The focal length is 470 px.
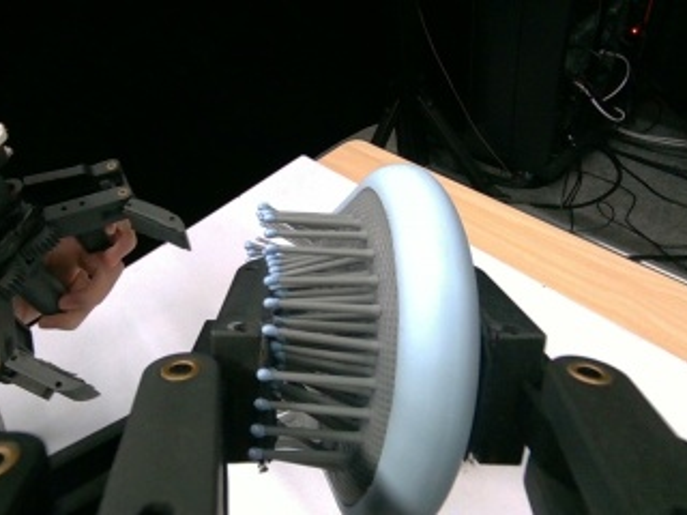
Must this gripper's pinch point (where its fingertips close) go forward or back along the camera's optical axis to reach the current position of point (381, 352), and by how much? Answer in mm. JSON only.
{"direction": "back", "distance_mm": 33}

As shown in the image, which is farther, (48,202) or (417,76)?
(417,76)

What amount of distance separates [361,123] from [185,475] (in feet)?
5.592

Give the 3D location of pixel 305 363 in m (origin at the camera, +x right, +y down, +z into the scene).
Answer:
(-0.007, 0.019, 0.083)

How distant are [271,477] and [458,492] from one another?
5.84 inches

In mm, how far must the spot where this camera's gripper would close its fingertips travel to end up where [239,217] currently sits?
549

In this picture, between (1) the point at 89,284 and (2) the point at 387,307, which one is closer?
(2) the point at 387,307

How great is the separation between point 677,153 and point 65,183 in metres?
1.859

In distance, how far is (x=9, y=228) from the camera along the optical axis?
238 millimetres

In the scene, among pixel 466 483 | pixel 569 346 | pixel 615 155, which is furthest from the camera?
pixel 615 155

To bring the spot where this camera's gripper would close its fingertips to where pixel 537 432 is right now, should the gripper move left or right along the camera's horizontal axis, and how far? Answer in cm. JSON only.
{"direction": "right", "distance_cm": 2.9}

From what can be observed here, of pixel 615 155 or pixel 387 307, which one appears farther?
pixel 615 155

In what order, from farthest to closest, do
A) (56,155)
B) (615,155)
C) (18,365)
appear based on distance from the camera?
(615,155)
(56,155)
(18,365)

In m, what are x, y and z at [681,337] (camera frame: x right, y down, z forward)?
(0.300, 0.072, 0.436)

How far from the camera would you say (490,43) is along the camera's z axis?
139.0cm

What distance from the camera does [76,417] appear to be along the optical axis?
453 mm

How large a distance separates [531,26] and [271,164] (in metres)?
0.833

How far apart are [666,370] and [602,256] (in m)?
0.149

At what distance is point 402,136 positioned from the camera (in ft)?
5.276

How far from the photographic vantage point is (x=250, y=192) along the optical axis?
67.1cm

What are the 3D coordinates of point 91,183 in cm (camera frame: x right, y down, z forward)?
(-14.8, -4.4, 26.3)

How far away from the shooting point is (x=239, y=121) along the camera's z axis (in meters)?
1.340

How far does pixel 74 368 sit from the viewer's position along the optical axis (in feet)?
1.635

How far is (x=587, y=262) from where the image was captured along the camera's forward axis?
51.1 centimetres

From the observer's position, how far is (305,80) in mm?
1434

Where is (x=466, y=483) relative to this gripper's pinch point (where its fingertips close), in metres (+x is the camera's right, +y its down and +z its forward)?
(0.092, 0.165, 0.246)

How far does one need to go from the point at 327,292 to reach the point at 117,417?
17.67 inches
